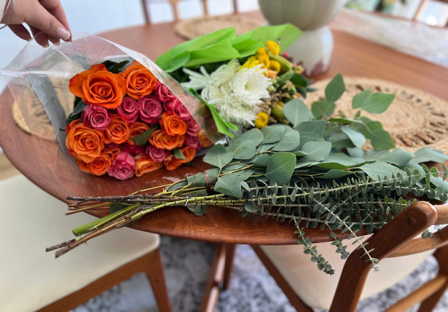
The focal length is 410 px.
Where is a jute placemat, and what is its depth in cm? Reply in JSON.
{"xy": [215, 25], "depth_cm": 139.6}
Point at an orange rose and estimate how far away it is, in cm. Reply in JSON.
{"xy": [99, 87], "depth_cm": 60.8}
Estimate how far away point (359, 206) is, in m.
0.584
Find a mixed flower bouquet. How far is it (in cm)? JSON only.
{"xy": [128, 122], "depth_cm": 63.5}
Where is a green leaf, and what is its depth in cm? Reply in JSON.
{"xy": [380, 170], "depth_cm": 58.7}
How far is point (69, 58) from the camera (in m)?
0.654
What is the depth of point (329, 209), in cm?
55.9
